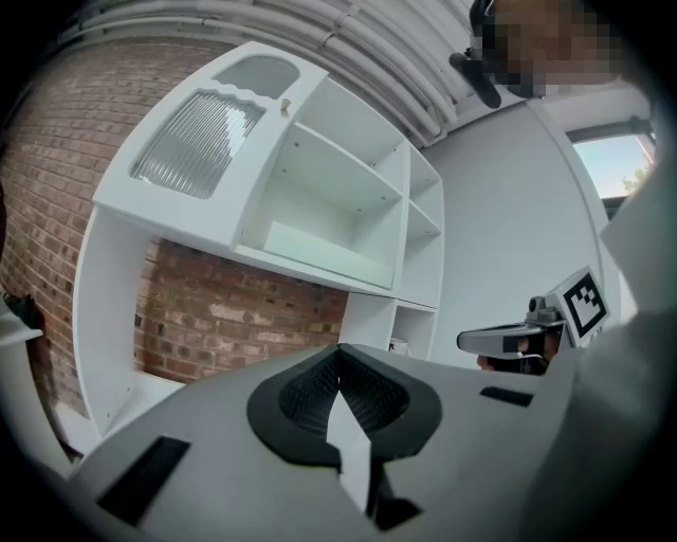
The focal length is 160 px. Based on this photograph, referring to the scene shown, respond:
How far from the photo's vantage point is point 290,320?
58.8cm

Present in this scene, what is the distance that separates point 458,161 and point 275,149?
137.3 centimetres

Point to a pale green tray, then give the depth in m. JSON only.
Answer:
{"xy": [317, 249], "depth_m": 0.317}

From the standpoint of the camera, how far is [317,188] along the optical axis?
0.53 metres

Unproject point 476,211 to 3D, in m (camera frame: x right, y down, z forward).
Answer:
(0.869, -0.365, 0.785)

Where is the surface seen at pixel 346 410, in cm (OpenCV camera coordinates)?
(2.9, 49.1, 44.8)

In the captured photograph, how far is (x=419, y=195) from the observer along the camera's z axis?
2.504 ft

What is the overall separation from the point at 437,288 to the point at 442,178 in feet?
3.28

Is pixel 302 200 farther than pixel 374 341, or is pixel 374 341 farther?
pixel 302 200

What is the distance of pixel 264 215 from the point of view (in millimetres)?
486

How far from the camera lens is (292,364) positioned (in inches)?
2.77

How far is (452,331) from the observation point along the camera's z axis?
74.5 centimetres

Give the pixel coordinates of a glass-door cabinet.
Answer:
(200, 143)

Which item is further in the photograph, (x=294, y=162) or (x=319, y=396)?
(x=294, y=162)

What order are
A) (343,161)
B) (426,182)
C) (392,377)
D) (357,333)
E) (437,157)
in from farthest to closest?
(437,157), (426,182), (357,333), (343,161), (392,377)

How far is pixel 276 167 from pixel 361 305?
0.54 m

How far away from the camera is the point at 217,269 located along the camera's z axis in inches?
18.13

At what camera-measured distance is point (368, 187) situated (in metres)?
0.47

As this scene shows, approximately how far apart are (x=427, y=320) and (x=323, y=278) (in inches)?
19.24
